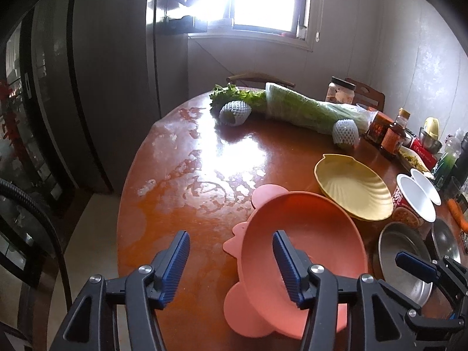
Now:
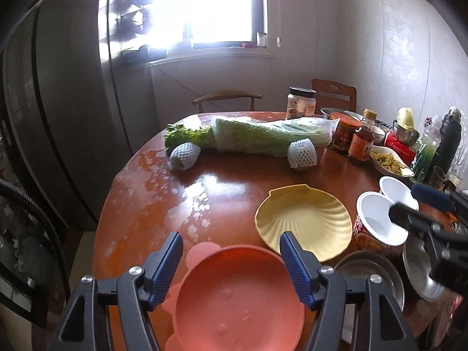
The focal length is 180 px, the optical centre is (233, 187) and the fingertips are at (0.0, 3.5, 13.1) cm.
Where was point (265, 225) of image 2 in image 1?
[321, 182]
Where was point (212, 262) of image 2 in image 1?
[279, 204]
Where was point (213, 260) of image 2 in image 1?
[281, 201]
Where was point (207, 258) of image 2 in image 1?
[275, 198]
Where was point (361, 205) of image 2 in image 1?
[401, 183]
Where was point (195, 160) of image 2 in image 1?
[245, 118]
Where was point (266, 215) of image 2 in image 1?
[321, 175]
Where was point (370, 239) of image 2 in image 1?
[407, 213]
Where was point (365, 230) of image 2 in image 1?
[404, 204]
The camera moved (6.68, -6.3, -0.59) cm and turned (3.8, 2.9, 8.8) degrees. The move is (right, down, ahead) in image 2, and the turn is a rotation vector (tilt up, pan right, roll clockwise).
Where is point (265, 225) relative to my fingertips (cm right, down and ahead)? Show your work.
Match in image 1: (321, 182)
Lens distortion: too large to triangulate
Estimated depth ≈ 25.0 cm
Right of the camera ≈ 4.7 cm
Down from the camera ≈ 5.4 cm
From the fingertips = (right, down, depth) − fingertips = (4.7, 5.4, 25.0) − (0.0, 3.5, 13.1) = (4.7, 1.9, 11.9) cm
Between the fingers? no
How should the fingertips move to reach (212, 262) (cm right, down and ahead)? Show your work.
Match in image 1: (279, 204)
Lens distortion: small
With the camera's turn undone = (279, 204) rotated by (-3.8, -2.9, -8.8) degrees = (273, 209)
Shift in x = 273 − 212 = 61 px
Pixels from centre = 273 − 233 = 40 px
Depth = (focal length × move right − pixels from centre × move ahead) / shift = (180 × 6.68 − 40 × (-0.59)) / 61 = (1202.4 − (-23.6)) / 61 = 1226 / 61 = 20.1 cm
Right of the camera ≈ -2.4 cm
Down from the camera ≈ 8.9 cm
From the fingertips = (right, down, depth) − fingertips = (-2.4, 8.9, 20.1) − (0.0, 3.5, 13.1) = (-2.4, 5.4, 7.0) cm
Between the fingers? no
